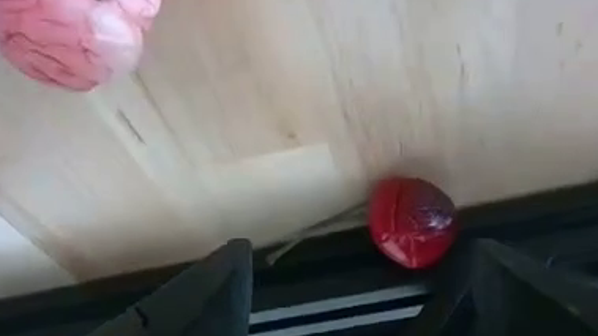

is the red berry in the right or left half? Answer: Right
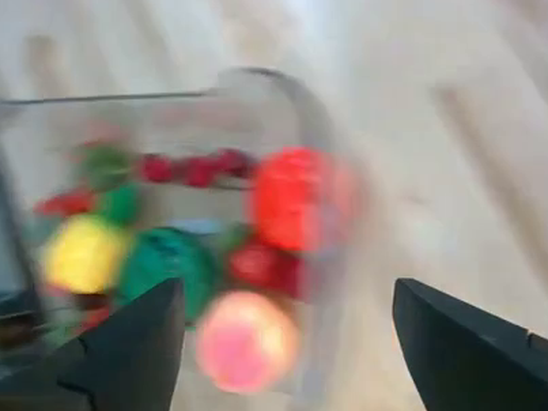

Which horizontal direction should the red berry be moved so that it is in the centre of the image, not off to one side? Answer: Right
